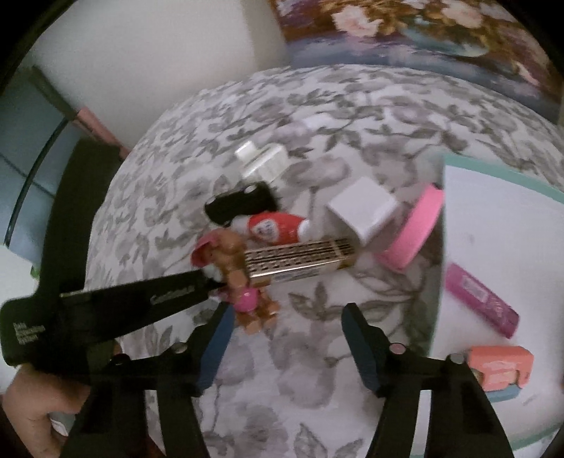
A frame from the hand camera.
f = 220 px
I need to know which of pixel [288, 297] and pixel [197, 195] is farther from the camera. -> pixel [197, 195]
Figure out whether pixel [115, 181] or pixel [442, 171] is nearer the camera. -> pixel [442, 171]
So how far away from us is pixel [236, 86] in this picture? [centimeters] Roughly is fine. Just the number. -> 39
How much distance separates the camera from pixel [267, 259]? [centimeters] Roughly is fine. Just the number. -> 14
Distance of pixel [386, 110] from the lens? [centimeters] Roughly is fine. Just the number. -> 21
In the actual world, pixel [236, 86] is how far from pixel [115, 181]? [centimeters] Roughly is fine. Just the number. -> 42
